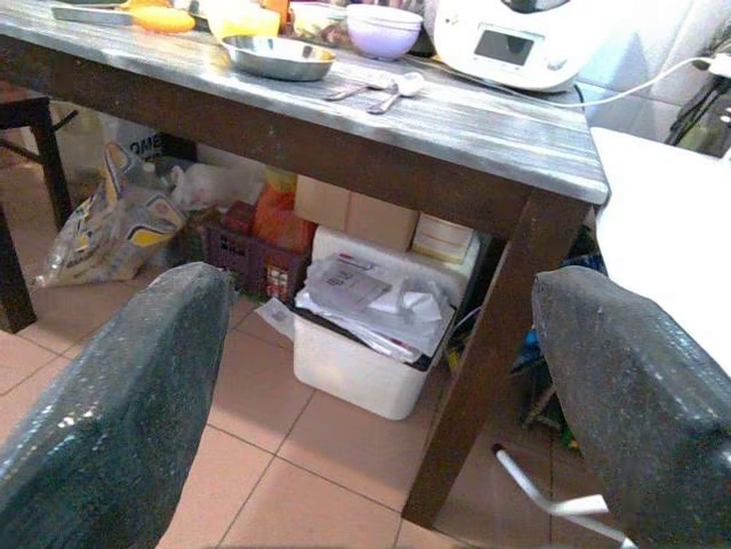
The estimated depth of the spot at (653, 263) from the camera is 328 millimeters.
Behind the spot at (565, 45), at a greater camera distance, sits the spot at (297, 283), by 494 millimeters.
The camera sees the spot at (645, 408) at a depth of 65 millimeters.
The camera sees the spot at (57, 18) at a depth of 671 millimeters.
